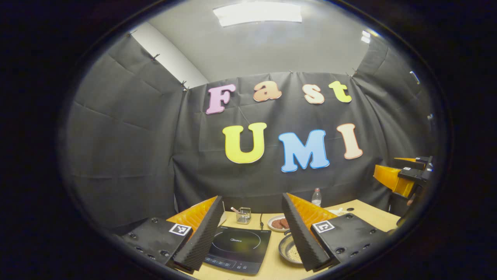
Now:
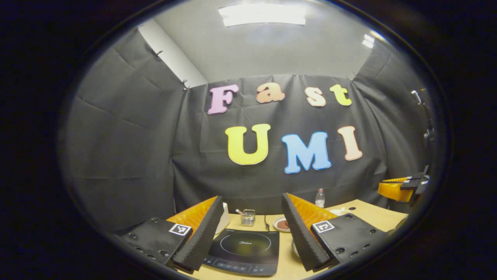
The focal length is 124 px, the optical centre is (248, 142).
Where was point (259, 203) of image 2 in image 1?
[256, 202]
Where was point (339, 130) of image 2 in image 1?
[338, 128]
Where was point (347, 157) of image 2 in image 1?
[346, 155]
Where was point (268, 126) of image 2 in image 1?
[264, 125]
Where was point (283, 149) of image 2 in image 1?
[280, 147]
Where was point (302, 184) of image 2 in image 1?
[299, 183]
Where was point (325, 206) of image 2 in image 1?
[322, 206]
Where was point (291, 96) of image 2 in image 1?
[288, 94]
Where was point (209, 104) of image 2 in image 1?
[207, 104]
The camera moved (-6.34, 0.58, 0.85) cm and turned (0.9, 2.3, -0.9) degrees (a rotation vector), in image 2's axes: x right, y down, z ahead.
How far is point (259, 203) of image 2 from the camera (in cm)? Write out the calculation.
Same point in image 1: (256, 202)
Lens distortion: too large to triangulate
Estimated depth ≈ 80.3 cm
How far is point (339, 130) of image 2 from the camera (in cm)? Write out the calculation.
Same point in image 1: (338, 128)
Lens distortion: too large to triangulate
Estimated depth ≈ 83.5 cm
